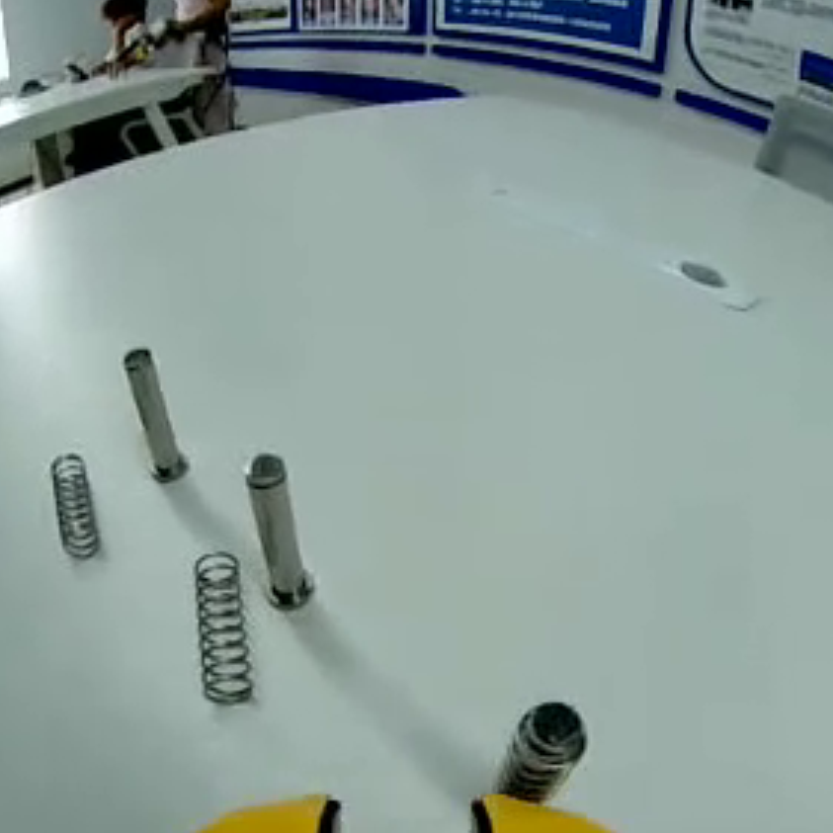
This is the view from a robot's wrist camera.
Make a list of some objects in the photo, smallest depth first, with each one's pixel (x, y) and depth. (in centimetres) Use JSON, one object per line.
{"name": "metal pin", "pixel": [549, 742], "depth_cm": 11.6}
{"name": "metal spring", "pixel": [226, 671], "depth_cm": 19.0}
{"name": "metal pin", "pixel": [289, 585], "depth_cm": 20.2}
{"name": "metal spring", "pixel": [72, 493], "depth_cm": 24.1}
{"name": "metal pin", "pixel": [167, 460], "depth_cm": 24.6}

